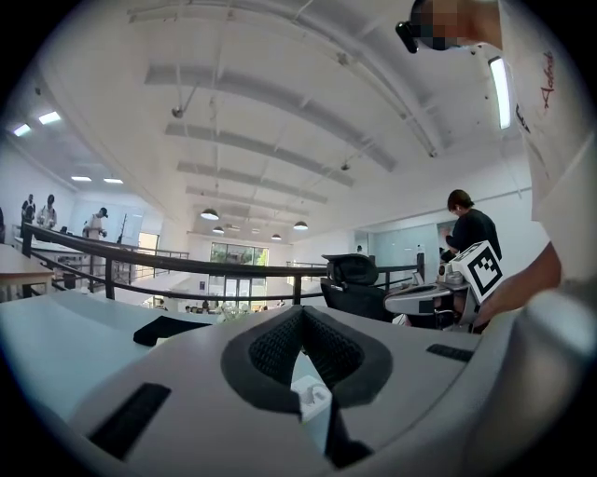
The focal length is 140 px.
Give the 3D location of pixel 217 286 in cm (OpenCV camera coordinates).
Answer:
(-404.0, 246.6, 601.7)

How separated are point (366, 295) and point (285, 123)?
128.08 inches

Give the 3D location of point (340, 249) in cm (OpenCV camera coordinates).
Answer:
(135.4, 47.6, 482.9)

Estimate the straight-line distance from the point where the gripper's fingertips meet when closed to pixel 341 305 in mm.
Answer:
749

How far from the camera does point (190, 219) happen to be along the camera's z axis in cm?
540.6

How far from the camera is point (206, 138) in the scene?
8.222ft

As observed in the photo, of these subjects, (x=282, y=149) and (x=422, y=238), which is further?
(x=422, y=238)

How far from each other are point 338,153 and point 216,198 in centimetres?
465.1

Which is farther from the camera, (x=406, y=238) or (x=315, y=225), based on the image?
(x=315, y=225)

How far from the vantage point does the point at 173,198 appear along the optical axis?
380.0 cm

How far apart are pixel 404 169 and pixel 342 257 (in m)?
3.960

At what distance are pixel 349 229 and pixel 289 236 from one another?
323.8cm

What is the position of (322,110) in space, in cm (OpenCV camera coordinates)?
(38.3, -231.2, 206.9)

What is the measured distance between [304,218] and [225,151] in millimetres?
4374

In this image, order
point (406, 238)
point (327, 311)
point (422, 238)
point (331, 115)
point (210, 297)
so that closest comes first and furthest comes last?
point (327, 311), point (210, 297), point (331, 115), point (422, 238), point (406, 238)

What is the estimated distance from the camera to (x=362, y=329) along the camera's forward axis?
0.217 ft

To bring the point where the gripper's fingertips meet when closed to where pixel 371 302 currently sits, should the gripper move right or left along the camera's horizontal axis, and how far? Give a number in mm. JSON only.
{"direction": "right", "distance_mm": 295}

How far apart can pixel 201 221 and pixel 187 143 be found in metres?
3.626

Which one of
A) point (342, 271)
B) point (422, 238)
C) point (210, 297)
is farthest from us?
point (422, 238)

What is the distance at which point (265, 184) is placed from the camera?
459.7 cm

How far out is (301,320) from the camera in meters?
0.098

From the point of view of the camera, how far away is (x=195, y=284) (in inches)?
212.63

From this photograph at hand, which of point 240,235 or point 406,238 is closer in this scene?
point 406,238

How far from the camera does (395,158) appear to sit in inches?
118.72

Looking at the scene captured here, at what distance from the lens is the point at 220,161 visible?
3543mm

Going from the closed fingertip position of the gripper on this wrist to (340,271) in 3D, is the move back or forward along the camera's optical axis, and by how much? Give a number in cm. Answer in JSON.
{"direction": "forward", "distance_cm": 57.9}

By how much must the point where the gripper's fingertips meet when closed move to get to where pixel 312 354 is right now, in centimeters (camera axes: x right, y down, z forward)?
(0.0, 3.6, -2.3)
